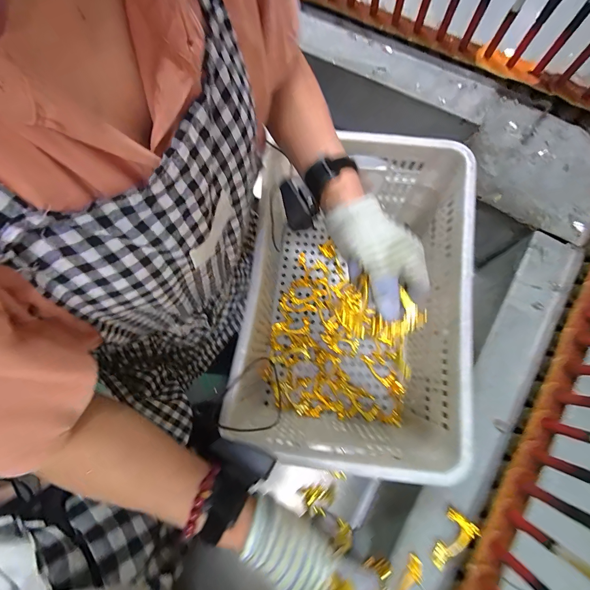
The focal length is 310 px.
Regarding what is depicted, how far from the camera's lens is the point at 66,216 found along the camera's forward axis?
0.166m

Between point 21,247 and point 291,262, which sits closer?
point 21,247

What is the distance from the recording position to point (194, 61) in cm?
19.0

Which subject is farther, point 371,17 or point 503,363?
point 371,17

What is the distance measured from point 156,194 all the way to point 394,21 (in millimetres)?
758

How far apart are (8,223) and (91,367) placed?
0.389 feet

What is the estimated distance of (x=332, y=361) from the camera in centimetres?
71.1

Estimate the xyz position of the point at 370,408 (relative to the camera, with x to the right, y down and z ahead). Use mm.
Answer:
(165, 247, 688)

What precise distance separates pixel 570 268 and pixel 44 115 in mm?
775

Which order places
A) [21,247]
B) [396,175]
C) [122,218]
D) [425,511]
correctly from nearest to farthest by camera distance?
1. [21,247]
2. [122,218]
3. [425,511]
4. [396,175]

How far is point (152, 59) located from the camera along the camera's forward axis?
183mm

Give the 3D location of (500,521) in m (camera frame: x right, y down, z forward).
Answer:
(0.319, 0.351, 0.488)

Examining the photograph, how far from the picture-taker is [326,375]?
708 mm

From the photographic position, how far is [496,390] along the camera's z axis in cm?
54.5

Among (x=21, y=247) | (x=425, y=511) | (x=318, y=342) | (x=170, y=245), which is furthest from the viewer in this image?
(x=318, y=342)

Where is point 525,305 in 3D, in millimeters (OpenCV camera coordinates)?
(419, 18, 572)

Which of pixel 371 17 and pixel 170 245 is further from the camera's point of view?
pixel 371 17

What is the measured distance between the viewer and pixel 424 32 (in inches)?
25.79

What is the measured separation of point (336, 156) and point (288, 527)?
0.394 metres

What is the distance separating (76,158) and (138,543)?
58.8 centimetres

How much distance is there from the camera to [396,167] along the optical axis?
0.605 meters

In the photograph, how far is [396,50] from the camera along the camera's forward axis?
0.675 metres

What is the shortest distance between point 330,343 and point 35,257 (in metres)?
0.604
